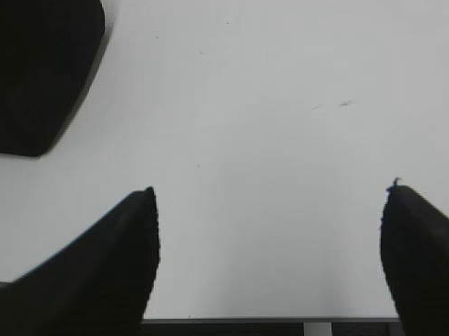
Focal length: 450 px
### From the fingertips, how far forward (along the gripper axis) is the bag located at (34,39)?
21.2 centimeters.

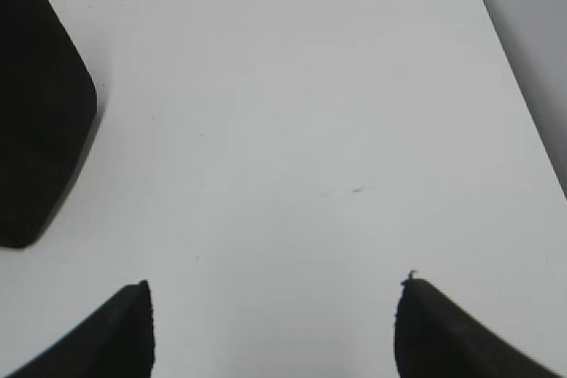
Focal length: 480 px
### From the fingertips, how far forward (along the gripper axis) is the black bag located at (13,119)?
20.7 centimeters.

